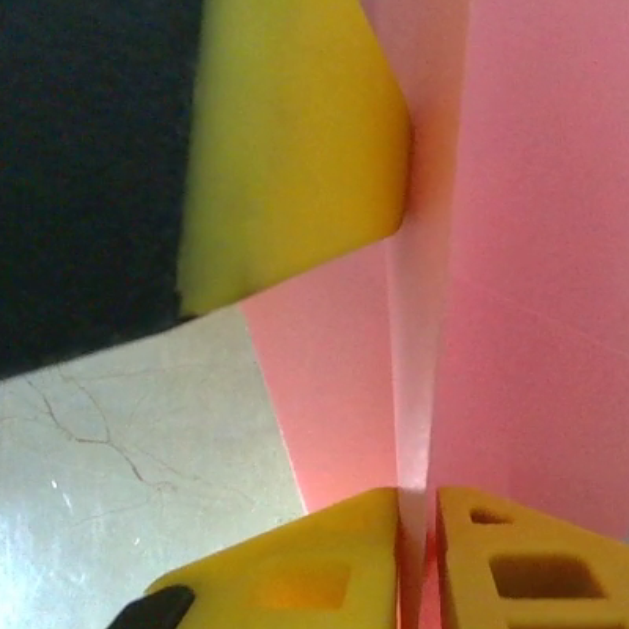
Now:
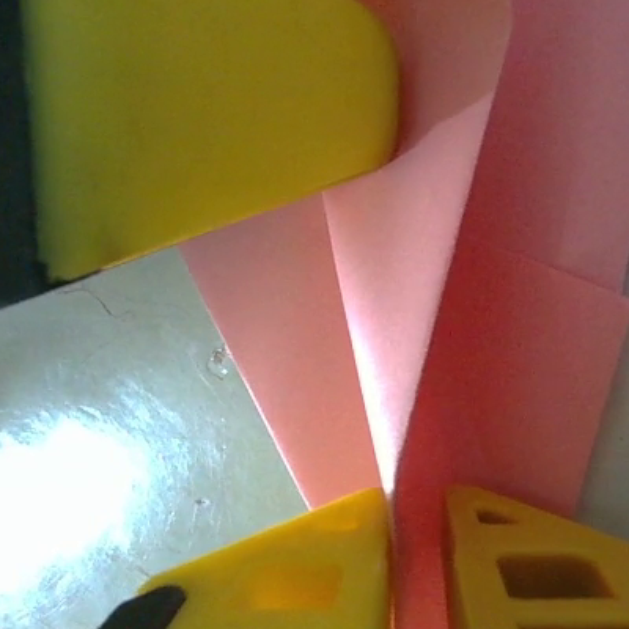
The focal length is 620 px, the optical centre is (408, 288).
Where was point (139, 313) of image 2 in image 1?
[183, 489]
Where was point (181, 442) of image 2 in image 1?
out of view
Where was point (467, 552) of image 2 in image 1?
on the gripper
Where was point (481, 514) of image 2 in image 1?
on the gripper
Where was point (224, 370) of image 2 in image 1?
hidden
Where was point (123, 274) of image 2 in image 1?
[172, 442]
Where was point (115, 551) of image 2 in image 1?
out of view
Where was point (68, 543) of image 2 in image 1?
out of view
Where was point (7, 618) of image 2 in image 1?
out of view
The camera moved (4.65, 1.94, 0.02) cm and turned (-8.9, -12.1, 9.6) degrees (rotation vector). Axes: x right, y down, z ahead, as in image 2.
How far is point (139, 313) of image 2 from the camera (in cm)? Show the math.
In image 1: (183, 489)
Lens distortion: small
Without the rotation = (183, 489) rotated by (8.9, 12.1, -9.6) degrees = (353, 401)
Shift in x = 353 - 139 = 214 px
Pixels from centre = 353 - 408 = -55 px
Depth = (focal length * move right - pixels from centre * move ahead) / shift = (620 * 4.65 - (-55) * 0.02) / 214 = (2883 - (-1.1)) / 214 = 2884.1 / 214 = 13.5 cm
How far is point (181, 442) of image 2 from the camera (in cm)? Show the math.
In image 1: out of view, so can't triangulate
Depth by eye: about 13.4 cm
